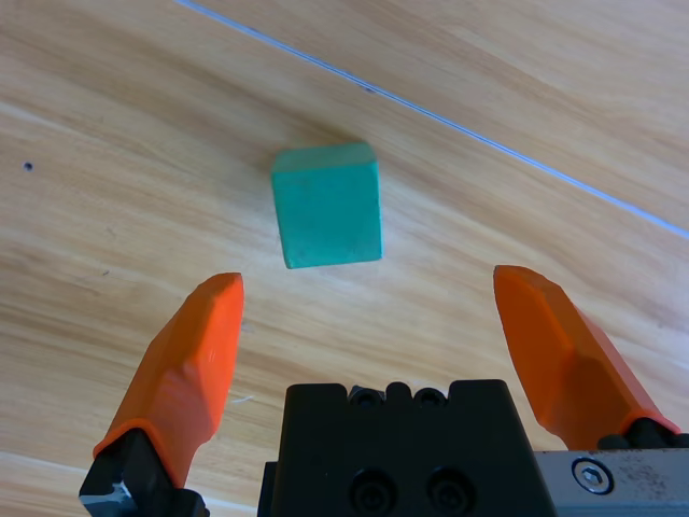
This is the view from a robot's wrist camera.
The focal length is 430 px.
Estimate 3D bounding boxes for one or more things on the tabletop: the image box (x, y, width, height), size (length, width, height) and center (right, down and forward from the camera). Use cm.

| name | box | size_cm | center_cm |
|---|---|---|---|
| green cube | [271, 142, 111, 126] | [4.1, 3.9, 4.1] | [-0.7, -2.5, 18.0] |

